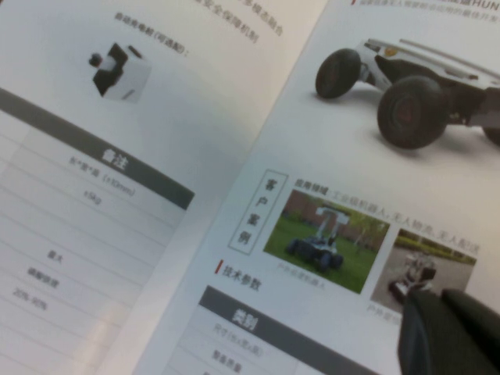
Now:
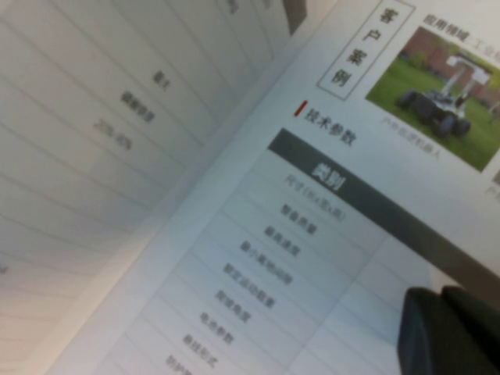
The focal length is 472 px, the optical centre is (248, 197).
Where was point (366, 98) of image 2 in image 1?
[264, 250]
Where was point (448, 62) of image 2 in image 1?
[317, 212]
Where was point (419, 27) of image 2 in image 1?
[293, 190]
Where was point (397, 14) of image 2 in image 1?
[276, 182]
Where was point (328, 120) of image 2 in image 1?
[239, 273]
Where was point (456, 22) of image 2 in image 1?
[317, 181]
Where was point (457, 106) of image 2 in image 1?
[330, 245]
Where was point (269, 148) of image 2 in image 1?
[199, 303]
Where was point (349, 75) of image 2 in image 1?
[250, 234]
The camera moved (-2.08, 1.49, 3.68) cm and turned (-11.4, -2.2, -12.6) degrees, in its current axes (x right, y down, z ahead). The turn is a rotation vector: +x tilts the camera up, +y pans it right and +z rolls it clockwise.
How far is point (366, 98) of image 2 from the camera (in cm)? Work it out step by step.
In image 1: (264, 250)
Lens distortion: small
Corrected for the turn = (264, 250) rotated by (11.4, 2.2, 12.6) degrees = (280, 161)
Shift in x = 280 - 366 = -86 px
Pixels from centre = 280 - 248 = 32 px
Depth = (focal length × move right - pixels from centre × move ahead) / shift = (472 × (-2.08) - 32 × 3.68) / (-86) = (-981.76 - 117.76) / (-86) = -1099.52 / (-86) = 12.8 cm
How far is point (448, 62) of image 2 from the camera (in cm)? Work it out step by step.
In image 1: (317, 212)
Lens distortion: small
Corrected for the turn = (317, 212) rotated by (11.4, 2.2, 12.6) degrees = (342, 135)
Shift in x = 342 - 448 = -106 px
Pixels from centre = 342 - 248 = 94 px
Depth = (focal length × move right - pixels from centre × move ahead) / shift = (472 × (-2.08) - 94 × 3.68) / (-106) = (-981.76 - 345.92) / (-106) = -1327.68 / (-106) = 12.5 cm
